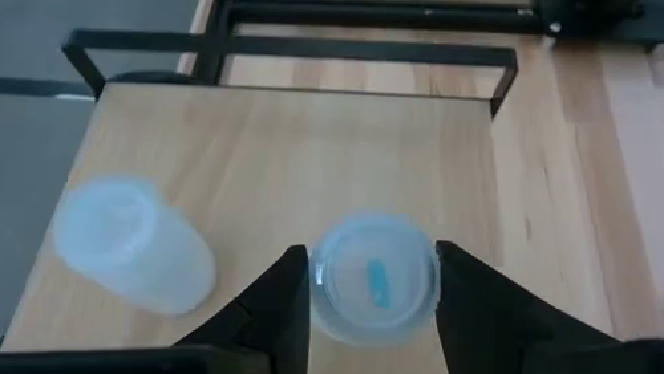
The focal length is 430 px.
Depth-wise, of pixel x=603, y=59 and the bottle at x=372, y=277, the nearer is the bottle at x=372, y=277.
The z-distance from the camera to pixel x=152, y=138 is 20.6 centimetres.
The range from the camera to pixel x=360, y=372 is 15.9 centimetres.
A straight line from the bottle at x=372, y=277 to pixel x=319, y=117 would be 12.6 centimetres long.
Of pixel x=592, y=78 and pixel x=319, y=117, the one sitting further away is pixel x=592, y=78.
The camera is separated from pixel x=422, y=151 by 20.0 centimetres.
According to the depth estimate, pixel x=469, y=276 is 8.5 centimetres from the camera.
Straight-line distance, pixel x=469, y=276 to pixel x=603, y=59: 42.2 centimetres.
